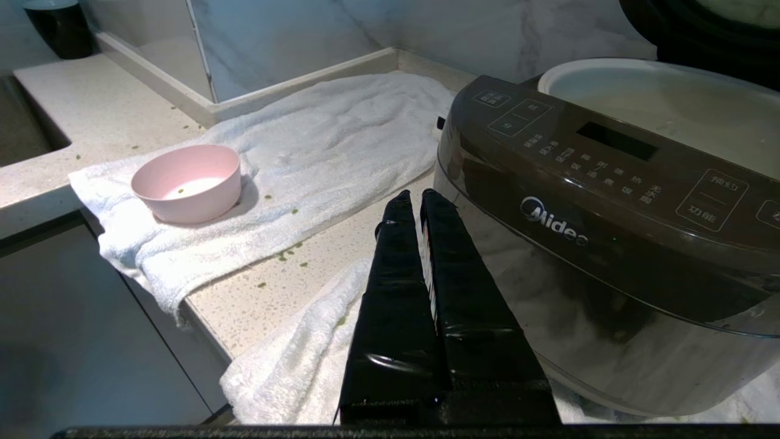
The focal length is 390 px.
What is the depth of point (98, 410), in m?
0.72
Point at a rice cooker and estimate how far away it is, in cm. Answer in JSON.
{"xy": [607, 168], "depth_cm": 20.0}
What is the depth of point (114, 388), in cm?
72.6
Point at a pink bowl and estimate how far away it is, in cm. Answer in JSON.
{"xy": [185, 183], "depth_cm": 49.5}
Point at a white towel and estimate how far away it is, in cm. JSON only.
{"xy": [337, 144], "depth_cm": 58.7}
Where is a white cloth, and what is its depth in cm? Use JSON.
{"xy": [280, 381], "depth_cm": 30.2}
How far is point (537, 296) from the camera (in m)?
0.24
